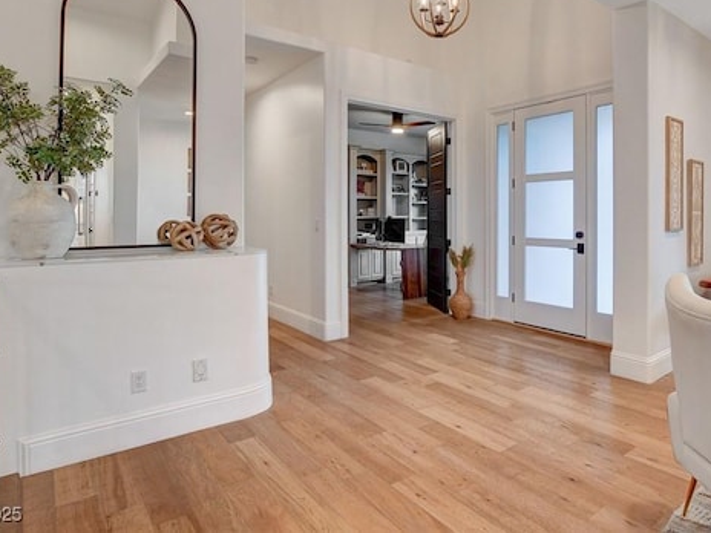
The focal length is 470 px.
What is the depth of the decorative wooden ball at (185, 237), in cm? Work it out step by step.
Endpoints: (169, 235), (202, 235)
Actual size ≈ 20.1 cm
Apparent size = 202 - 169 = 33 px
Distance = focal length × actual size / apparent size = 470 × 20.1 / 33 = 286.3 cm
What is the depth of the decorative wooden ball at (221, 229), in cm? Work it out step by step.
Endpoints: (200, 230), (239, 230)
Actual size ≈ 24.4 cm
Apparent size = 239 - 200 = 39 px
Distance = focal length × actual size / apparent size = 470 × 24.4 / 39 = 294.1 cm
